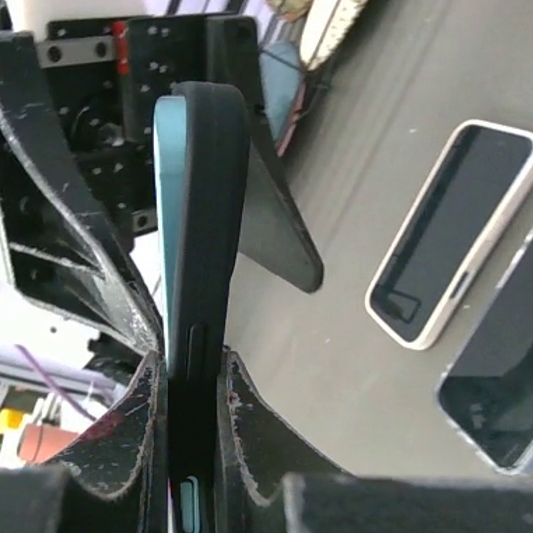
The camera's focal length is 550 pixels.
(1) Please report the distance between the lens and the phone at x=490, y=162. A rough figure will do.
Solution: 34 cm
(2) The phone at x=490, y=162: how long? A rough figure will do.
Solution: 15 cm
